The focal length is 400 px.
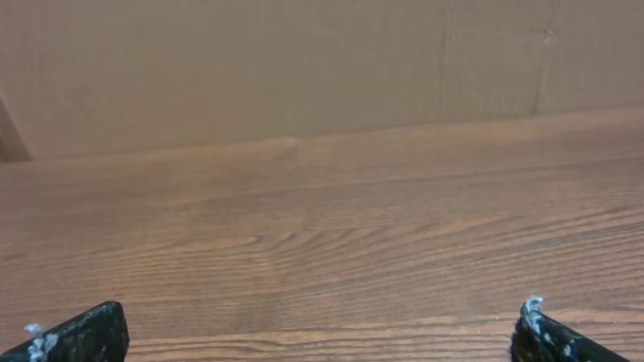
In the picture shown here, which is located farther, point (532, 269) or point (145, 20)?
point (145, 20)

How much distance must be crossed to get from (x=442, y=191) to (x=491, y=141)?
0.500ft

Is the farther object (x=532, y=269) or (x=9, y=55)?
(x=9, y=55)

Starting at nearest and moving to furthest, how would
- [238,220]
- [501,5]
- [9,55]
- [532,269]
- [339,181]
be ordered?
[532,269] → [238,220] → [339,181] → [501,5] → [9,55]

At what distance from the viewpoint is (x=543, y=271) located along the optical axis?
325 millimetres

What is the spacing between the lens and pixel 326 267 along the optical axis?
0.358 meters

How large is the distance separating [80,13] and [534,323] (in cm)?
66.0

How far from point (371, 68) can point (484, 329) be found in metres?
0.408

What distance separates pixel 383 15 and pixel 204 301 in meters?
0.435

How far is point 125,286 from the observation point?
364 mm

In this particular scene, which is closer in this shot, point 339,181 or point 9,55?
point 339,181

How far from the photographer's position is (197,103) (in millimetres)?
611

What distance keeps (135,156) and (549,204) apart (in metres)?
0.579

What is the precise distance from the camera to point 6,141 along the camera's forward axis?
64.8 centimetres

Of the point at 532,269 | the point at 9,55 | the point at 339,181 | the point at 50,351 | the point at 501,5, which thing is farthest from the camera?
the point at 9,55

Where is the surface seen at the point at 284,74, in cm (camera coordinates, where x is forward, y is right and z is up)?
(58.8, -5.5, 15.7)

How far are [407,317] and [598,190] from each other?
0.275 meters

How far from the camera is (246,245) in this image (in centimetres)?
39.7

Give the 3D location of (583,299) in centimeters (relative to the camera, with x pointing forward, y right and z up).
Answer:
(29.6, 20.0, -9.1)

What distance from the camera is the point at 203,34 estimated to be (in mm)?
563

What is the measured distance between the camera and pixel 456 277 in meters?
0.330

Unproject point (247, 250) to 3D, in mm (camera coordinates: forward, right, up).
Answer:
(391, -74, -69)

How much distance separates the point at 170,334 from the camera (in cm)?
31.0
